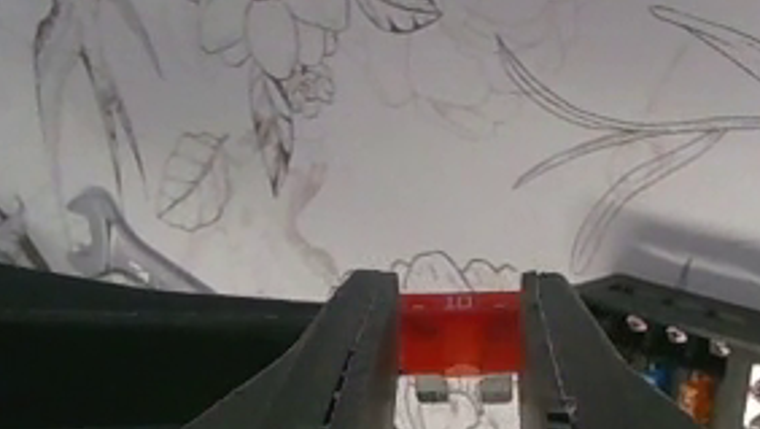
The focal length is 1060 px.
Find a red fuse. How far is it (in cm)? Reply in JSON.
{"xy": [448, 335], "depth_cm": 14.5}
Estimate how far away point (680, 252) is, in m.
0.303
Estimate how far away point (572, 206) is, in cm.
32.6
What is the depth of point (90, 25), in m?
0.484
